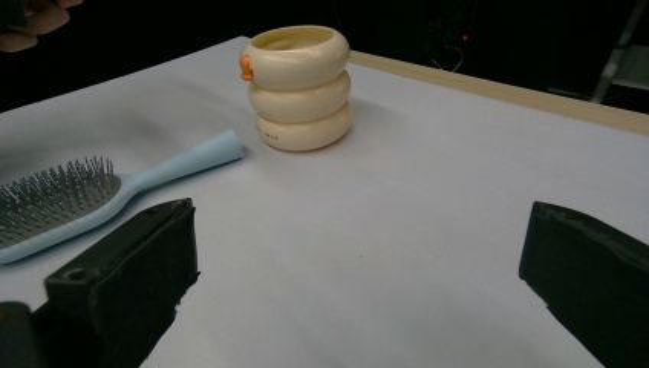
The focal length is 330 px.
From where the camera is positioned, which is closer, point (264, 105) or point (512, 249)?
point (512, 249)

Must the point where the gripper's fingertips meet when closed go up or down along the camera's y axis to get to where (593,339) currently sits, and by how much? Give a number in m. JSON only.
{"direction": "down", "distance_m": 0.026}

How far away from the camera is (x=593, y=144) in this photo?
0.30 meters

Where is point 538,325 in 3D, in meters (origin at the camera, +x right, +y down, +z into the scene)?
(0.118, 0.078, 0.182)

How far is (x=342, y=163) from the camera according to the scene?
12.45 inches

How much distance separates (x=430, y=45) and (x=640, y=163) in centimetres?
136.9

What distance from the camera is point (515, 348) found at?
174 mm

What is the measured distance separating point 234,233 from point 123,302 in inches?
7.92

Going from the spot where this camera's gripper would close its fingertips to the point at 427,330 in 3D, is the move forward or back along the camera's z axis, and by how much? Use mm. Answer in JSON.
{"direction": "forward", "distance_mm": 73}

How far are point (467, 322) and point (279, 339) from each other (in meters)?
0.11

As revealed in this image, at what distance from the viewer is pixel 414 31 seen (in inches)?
55.05

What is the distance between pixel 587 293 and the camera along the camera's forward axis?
0.229ft

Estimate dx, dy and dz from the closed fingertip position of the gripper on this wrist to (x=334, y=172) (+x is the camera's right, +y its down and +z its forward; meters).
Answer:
(0.001, -0.017, 0.194)

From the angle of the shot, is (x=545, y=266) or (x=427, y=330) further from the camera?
(x=427, y=330)

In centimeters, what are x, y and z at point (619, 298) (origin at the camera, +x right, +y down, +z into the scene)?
(5.6, 2.2, 6.3)

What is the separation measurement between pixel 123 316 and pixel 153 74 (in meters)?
0.60

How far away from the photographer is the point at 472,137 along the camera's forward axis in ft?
1.09

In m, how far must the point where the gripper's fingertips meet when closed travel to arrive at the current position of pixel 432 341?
0.12

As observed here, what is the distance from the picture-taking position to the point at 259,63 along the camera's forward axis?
282 millimetres

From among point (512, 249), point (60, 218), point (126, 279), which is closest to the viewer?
point (126, 279)

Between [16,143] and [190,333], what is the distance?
0.39 meters

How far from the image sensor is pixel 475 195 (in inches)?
10.51

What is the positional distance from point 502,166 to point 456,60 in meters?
1.53

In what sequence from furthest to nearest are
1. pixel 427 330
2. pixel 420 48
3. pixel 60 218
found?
1. pixel 420 48
2. pixel 60 218
3. pixel 427 330

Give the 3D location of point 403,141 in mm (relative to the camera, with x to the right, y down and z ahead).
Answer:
(80, -42, 336)

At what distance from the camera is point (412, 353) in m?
0.18

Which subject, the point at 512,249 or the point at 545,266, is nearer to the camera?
the point at 545,266
